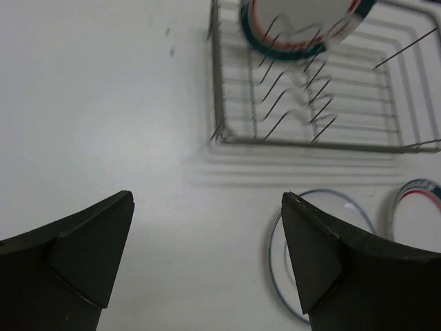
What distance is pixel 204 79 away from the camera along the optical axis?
431mm

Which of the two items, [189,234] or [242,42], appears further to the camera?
[242,42]

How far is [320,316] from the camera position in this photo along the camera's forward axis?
9.4cm

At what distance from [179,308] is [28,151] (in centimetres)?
27.6

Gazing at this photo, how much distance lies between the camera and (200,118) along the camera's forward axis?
0.41 m

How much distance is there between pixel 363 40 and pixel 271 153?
351mm

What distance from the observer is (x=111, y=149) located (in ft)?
1.20

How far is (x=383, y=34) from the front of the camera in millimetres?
582

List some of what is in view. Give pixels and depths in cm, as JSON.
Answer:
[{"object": "rack", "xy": [227, 134], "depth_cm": 41.9}]

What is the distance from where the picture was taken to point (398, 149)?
0.50m

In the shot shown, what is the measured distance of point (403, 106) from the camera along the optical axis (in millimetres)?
552

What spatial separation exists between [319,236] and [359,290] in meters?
0.03

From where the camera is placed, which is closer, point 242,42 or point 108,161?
point 108,161

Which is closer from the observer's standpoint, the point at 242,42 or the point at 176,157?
the point at 176,157

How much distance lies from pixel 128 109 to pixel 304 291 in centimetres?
34.6

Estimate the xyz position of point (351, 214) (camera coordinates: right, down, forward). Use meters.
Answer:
(0.232, 0.078, 0.457)

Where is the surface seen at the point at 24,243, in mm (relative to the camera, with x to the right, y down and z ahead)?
(-54, 22, 76)

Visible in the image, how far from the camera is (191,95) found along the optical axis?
41.8 centimetres
